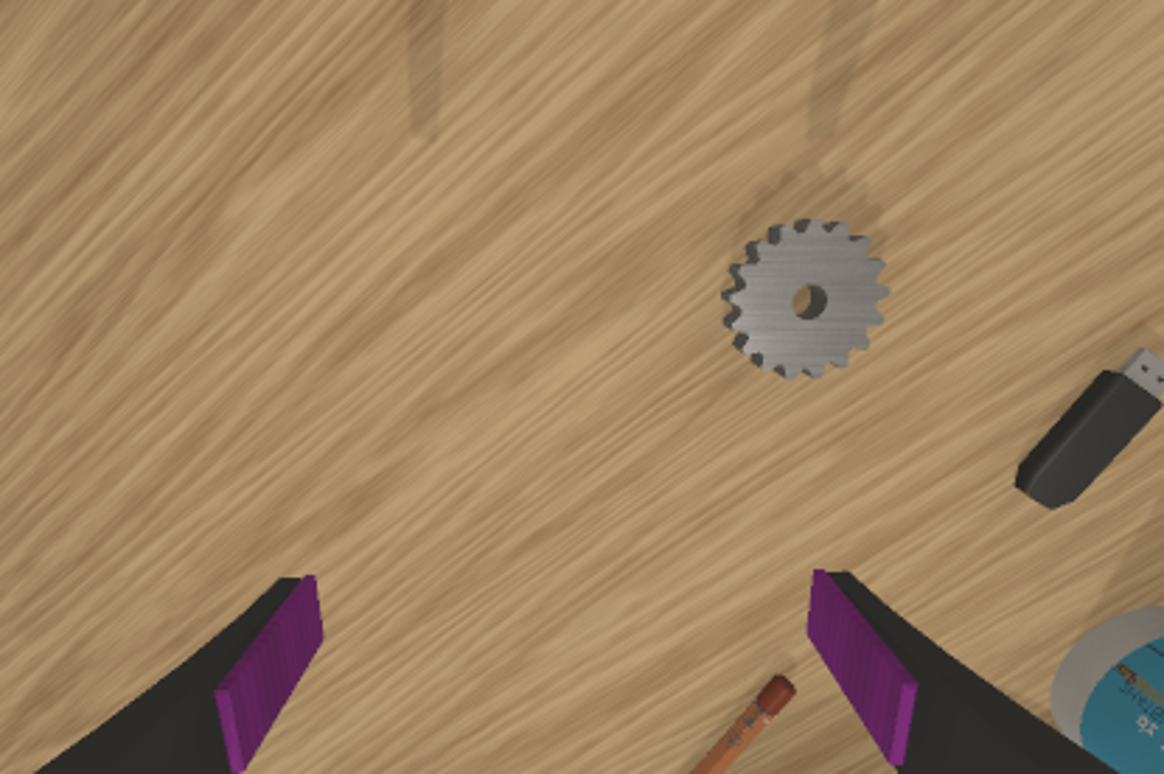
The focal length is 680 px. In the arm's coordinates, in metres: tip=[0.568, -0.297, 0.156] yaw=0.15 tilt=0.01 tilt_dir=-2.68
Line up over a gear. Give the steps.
Gear: at (828, 307)
Where the gripper would land: (566, 464)
Gap right in the picture ≈ 0.072 m
Gap up in the picture ≈ 0.048 m
Picture right, in the arm's axes = (cos(yaw), sin(yaw)) = (cos(0.15), sin(0.15)) = (0.989, 0.149)
Picture up, in the arm's axes = (-sin(yaw), cos(yaw)) = (-0.149, 0.989)
Move = gap right × picture right + gap up × picture up = 0.072 × (0.989, 0.149) + 0.048 × (-0.149, 0.989) = (0.064, 0.058) m
Goal = tip + move = (0.568, -0.297) + (0.064, 0.058) = (0.632, -0.239) m
Length of the move = √(0.064² + 0.058²) = 0.086 m
Lined up already (within 0.02 m)? 0.086 ≥ 0.02, so no
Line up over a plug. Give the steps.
Plug: at (1095, 430)
Where the gripper would land: (566, 464)
Gap right in the picture ≈ 0.153 m
Gap up in the picture ≈ 0.011 m
Picture right, in the arm's axes = (cos(yaw), sin(yaw)) = (cos(0.15), sin(0.15)) = (0.989, 0.149)
Picture up, in the arm's axes = (-sin(yaw), cos(yaw)) = (-0.149, 0.989)
Move = gap right × picture right + gap up × picture up = 0.153 × (0.989, 0.149) + 0.011 × (-0.149, 0.989) = (0.150, 0.034) m
Goal = tip + move = (0.568, -0.297) + (0.150, 0.034) = (0.718, -0.263) m
Length of the move = √(0.150² + 0.034²) = 0.154 m
Lined up already (within 0.02 m)? 0.154 ≥ 0.02, so no
